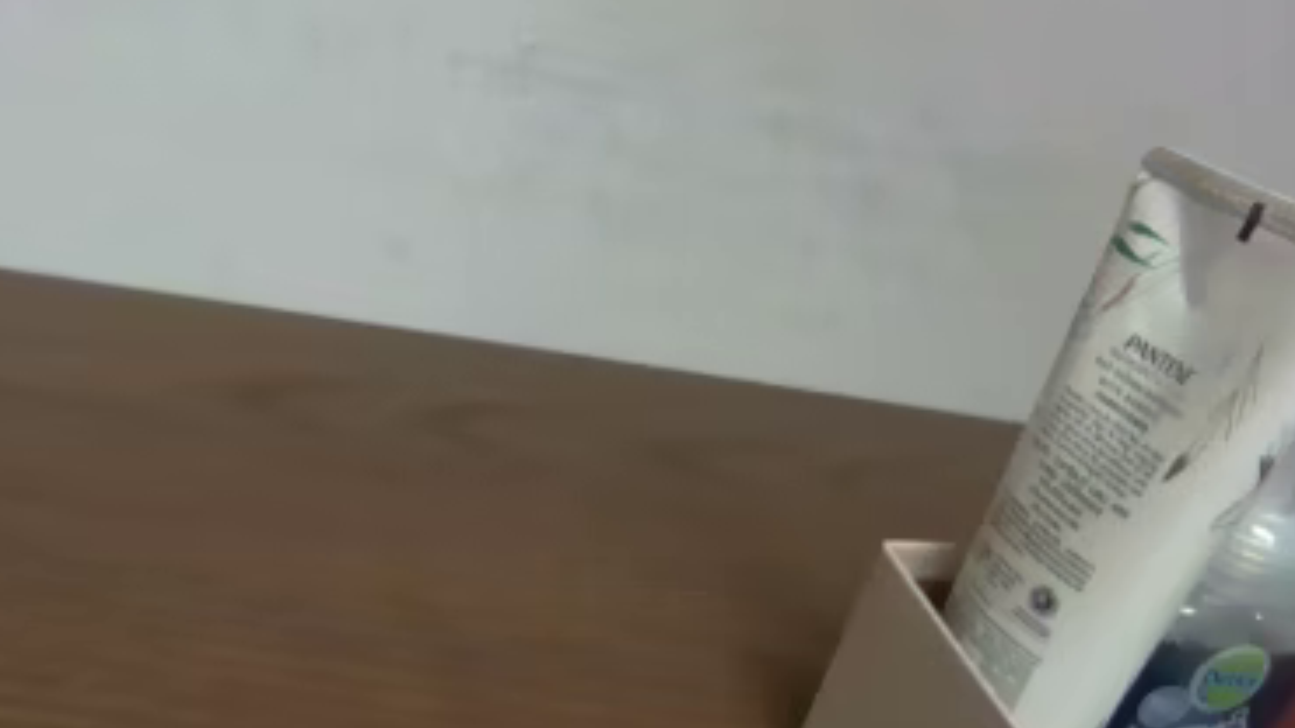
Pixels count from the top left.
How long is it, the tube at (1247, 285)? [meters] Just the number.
0.127

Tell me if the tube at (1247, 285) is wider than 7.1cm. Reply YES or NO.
NO

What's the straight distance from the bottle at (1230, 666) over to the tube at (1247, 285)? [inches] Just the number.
4.8

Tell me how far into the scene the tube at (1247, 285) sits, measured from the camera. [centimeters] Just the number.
24.4

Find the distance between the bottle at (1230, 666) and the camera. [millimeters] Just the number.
314

